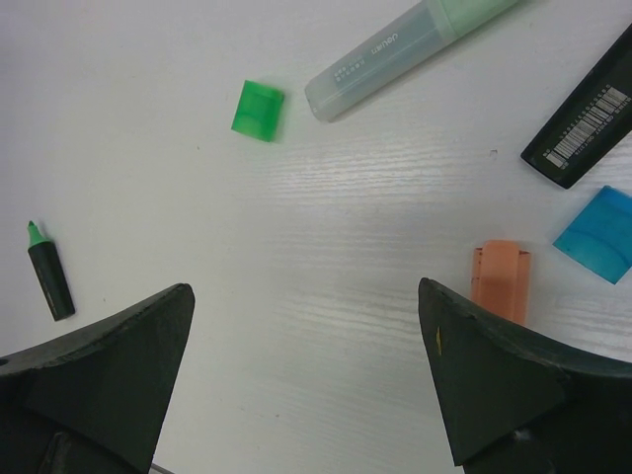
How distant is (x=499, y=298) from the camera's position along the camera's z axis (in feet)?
0.546

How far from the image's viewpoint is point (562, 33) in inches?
6.29

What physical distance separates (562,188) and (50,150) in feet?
1.353

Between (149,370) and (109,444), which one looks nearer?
(109,444)

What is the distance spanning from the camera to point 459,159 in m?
0.184

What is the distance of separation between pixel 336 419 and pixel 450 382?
0.138 m

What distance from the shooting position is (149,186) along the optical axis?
0.297m

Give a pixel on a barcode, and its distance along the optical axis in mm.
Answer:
(586, 120), 148 mm

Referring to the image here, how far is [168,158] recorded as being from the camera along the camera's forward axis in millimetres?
284

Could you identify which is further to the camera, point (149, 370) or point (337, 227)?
point (337, 227)

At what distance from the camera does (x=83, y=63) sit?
12.87 inches

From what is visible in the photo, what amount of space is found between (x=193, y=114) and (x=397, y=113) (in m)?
0.147

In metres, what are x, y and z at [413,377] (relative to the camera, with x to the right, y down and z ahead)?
(0.050, 0.073, 0.205)

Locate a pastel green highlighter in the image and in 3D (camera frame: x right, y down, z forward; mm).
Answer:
[395,44], at (36, -91, 181)

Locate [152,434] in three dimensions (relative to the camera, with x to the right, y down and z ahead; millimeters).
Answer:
(-48, 57, 113)

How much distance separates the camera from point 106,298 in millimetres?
338

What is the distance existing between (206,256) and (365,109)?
14.7 cm

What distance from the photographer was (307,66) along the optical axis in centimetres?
22.1

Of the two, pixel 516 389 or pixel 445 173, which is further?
pixel 445 173
